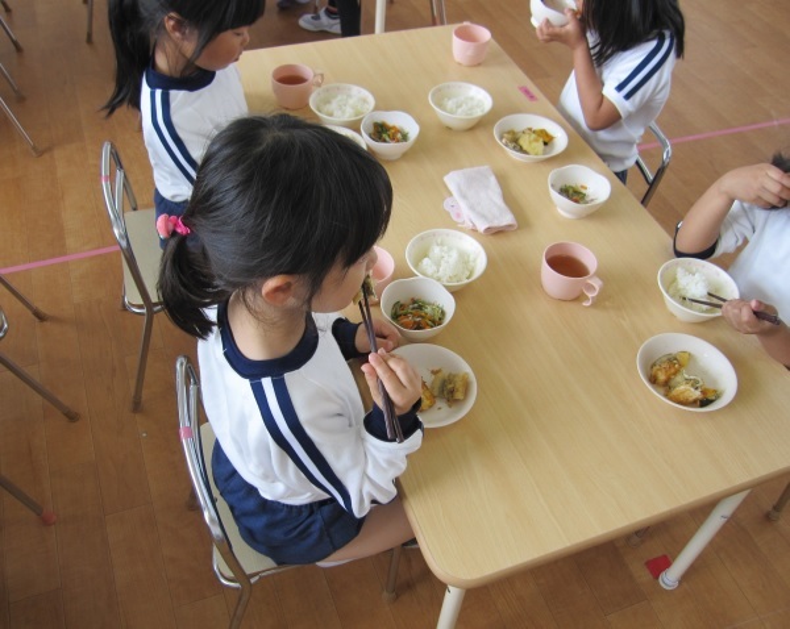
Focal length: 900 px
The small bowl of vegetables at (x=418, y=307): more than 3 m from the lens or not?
no

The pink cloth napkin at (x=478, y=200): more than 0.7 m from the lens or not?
yes

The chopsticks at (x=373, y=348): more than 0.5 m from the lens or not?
yes

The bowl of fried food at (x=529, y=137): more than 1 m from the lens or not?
yes

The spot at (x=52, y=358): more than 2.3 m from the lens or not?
no

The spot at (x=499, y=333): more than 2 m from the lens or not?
no

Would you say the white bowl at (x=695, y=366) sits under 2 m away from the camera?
yes

